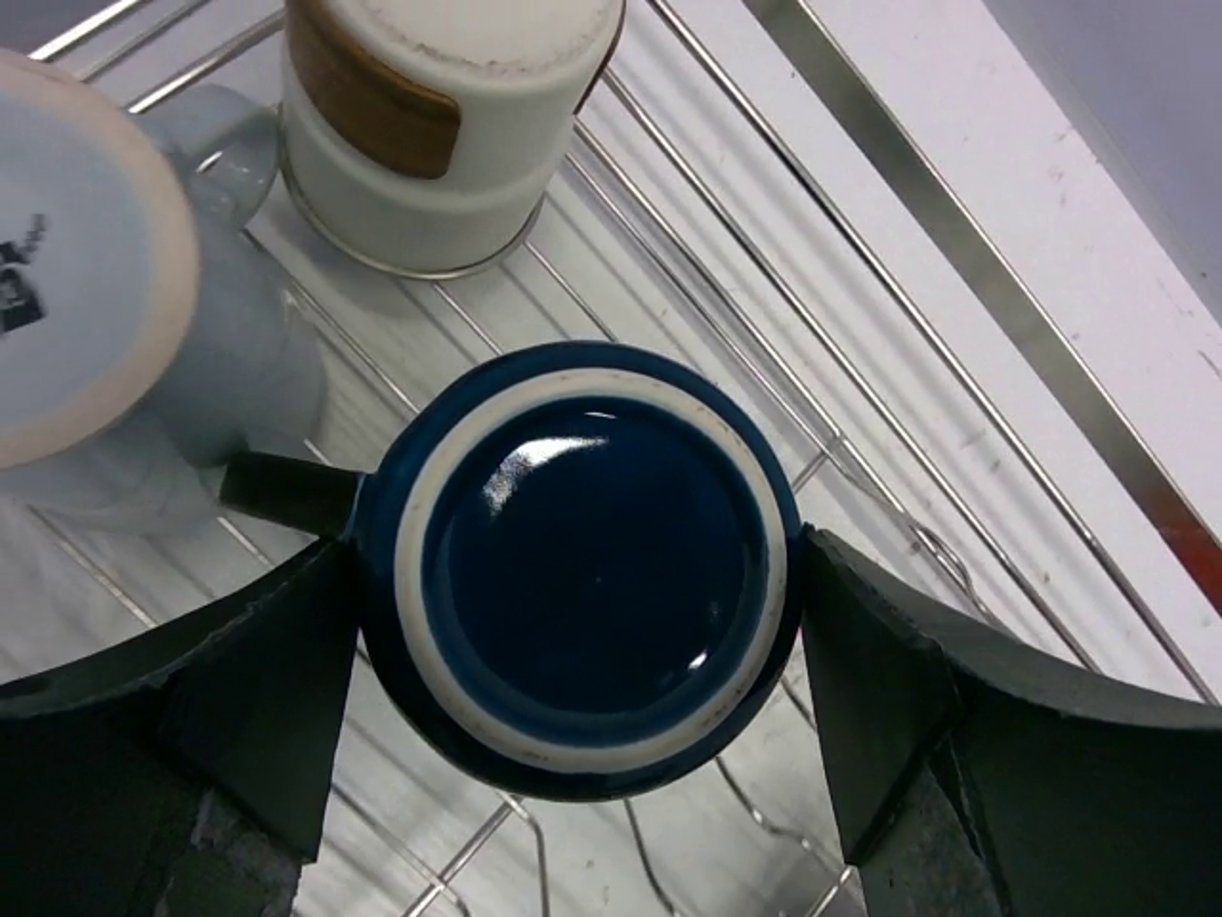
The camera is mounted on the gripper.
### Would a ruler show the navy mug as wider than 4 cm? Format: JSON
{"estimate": true}

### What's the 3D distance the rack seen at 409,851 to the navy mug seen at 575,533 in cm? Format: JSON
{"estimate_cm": 16.5}

